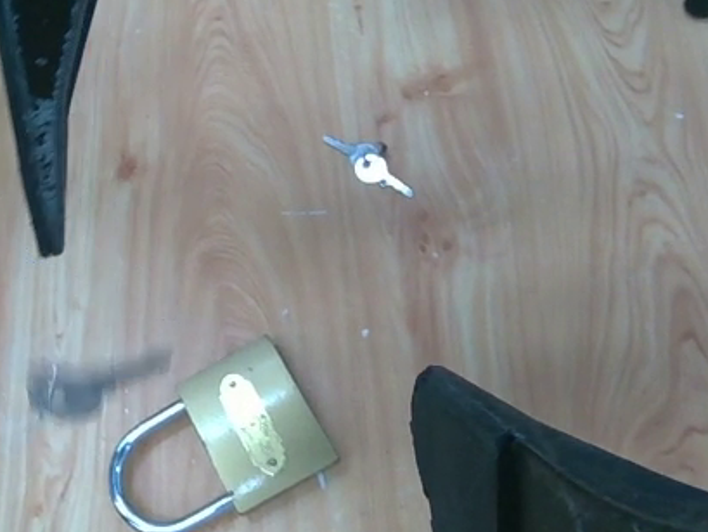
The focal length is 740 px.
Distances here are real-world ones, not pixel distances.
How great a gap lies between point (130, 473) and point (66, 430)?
0.134 feet

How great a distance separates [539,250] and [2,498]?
0.284 metres

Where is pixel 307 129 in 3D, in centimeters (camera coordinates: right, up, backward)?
(-2.7, 7.3, -40.3)

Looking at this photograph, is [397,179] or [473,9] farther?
[473,9]

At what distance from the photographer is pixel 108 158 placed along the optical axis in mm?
406

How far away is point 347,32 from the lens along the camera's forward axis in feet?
1.396

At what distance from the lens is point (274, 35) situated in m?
0.429

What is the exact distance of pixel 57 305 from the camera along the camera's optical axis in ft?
1.224

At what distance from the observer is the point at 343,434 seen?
34.1 cm

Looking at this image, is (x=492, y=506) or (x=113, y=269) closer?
(x=492, y=506)

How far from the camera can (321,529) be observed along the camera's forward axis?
32.5 centimetres

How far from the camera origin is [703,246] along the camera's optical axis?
364 mm

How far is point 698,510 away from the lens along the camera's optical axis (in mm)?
80

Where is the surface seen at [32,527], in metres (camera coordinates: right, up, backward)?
(-0.153, -0.125, -0.330)

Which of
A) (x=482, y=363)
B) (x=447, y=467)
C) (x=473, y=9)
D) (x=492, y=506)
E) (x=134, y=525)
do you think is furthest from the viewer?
(x=473, y=9)

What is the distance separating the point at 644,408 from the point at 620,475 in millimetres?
265

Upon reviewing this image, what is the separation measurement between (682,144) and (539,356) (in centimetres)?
12.6

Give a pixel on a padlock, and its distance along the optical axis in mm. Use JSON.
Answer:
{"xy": [201, 378], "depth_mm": 338}
